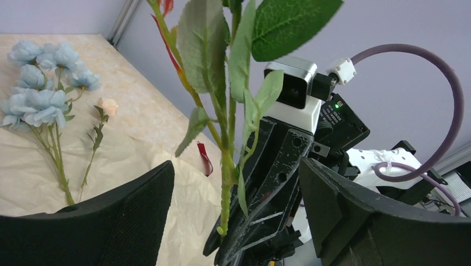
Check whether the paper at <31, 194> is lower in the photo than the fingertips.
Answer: yes
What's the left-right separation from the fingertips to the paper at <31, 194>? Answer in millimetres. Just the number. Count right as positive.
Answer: -317
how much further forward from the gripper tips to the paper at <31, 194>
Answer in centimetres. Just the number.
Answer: 8.0
